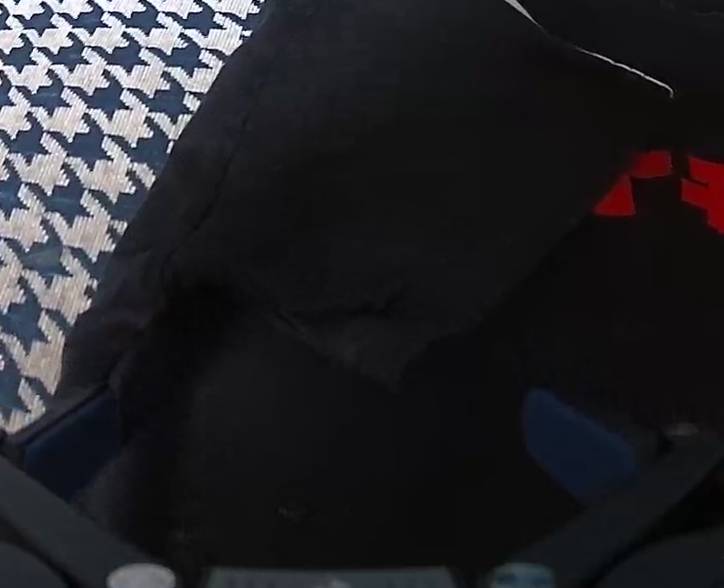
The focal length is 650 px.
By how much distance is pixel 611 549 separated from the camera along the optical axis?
0.067 meters

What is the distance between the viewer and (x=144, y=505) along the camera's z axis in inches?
5.71

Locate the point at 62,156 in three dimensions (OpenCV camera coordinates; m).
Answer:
(-0.103, -0.046, 0.202)

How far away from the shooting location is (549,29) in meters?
0.213

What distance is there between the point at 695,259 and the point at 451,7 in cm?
11.9

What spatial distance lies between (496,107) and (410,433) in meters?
0.105

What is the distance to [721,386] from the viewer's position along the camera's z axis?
0.164 meters

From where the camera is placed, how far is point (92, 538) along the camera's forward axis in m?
0.068

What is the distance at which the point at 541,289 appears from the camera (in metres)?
0.177

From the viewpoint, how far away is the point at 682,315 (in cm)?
17.5

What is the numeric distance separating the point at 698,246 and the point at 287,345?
131 millimetres

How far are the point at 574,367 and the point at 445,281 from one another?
42mm

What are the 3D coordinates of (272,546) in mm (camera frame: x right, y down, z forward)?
(-21, 60, 143)

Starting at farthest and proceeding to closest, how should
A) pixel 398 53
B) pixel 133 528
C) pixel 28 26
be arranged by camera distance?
pixel 28 26 → pixel 398 53 → pixel 133 528

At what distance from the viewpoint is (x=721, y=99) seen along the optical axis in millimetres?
208

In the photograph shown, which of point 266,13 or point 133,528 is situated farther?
point 266,13

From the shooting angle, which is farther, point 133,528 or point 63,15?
point 63,15

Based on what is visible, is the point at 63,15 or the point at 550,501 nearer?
the point at 550,501

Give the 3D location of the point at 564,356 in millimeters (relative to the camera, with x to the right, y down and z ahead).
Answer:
(55, 17, 168)

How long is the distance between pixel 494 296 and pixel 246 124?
94mm

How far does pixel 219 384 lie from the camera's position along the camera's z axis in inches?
6.34

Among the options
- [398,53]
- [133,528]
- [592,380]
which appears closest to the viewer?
[133,528]

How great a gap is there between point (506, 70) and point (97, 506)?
0.179 meters
